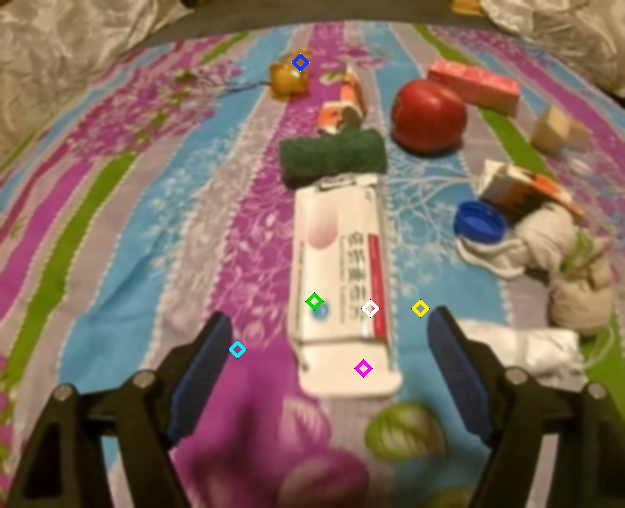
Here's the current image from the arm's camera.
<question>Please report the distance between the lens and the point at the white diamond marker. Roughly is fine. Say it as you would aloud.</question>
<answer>sixteen centimetres</answer>
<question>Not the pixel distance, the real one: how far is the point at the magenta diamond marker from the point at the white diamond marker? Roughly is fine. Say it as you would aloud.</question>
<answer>three centimetres</answer>
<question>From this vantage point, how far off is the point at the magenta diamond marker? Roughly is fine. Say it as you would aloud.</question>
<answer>fifteen centimetres</answer>
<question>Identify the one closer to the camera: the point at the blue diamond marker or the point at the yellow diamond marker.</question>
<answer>the point at the yellow diamond marker</answer>
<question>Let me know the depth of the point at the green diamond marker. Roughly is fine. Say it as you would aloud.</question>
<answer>seventeen centimetres</answer>
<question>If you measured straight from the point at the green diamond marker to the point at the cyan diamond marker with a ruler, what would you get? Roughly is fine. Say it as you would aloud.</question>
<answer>five centimetres</answer>
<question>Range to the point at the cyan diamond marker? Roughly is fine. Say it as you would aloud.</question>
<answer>seventeen centimetres</answer>
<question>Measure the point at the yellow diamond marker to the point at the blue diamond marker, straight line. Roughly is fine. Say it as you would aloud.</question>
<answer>thirty-five centimetres</answer>
